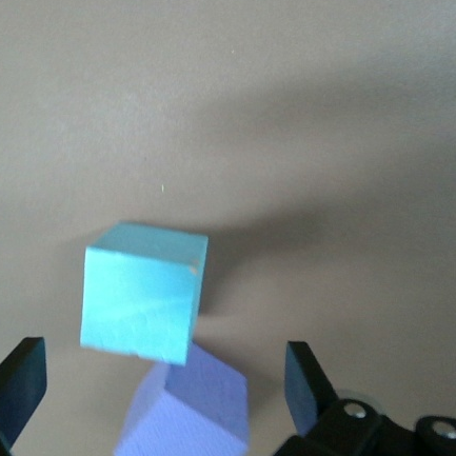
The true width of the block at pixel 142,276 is 63 mm.
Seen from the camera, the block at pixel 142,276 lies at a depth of 219 mm.
